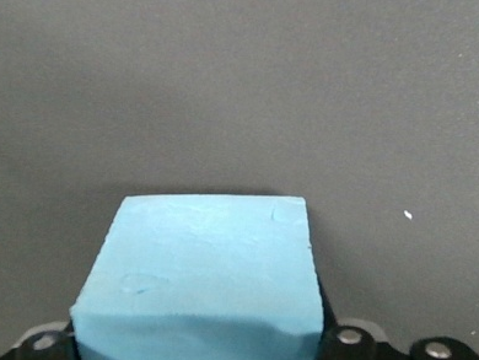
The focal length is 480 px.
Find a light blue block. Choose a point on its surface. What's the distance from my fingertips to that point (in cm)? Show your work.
Where the fingertips would meet: at (212, 315), depth ~ 16.4 cm
Light blue block: at (198, 307), depth ~ 11.2 cm
Ahead = object depth - fingertip depth = 11.2 - 16.4 = -5.2 cm
Right of the fingertips ~ 0.0 cm
Down from the fingertips ~ -2.2 cm
Total distance = sqrt(ahead**2 + right**2 + down**2) = sqrt((-5.2)**2 + 0.0**2 + (-2.2)**2) = 5.6 cm
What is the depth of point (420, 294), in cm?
17.2
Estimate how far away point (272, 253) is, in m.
0.135
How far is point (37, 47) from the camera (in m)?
0.176
